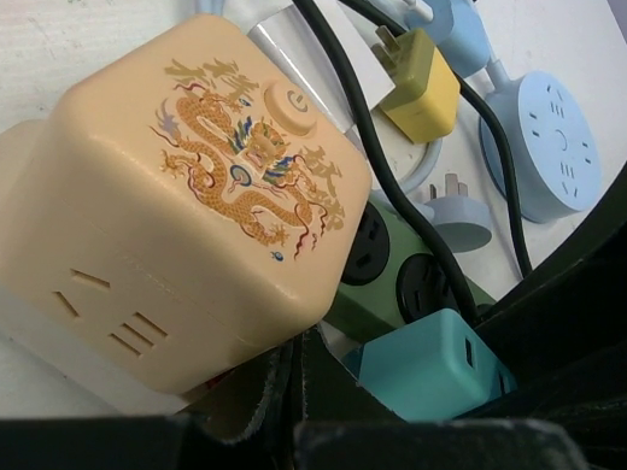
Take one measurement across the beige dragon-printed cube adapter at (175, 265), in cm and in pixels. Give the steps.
True size ≈ 5.8 cm
Edge pixels: (67, 92), (237, 365)
Size in pixels = √((237 - 67)² + (365 - 92)²) = 322 px
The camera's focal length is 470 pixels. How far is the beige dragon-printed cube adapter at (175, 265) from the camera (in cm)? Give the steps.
Depth = focal length × true size / size in pixels = 470 × 5.8 / 322 = 8.5 cm
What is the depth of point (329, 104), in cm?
19.6
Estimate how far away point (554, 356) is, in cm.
13.1
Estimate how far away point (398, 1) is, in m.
0.271
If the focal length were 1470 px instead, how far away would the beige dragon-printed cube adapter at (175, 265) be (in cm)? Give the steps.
Depth = focal length × true size / size in pixels = 1470 × 5.8 / 322 = 26.5 cm
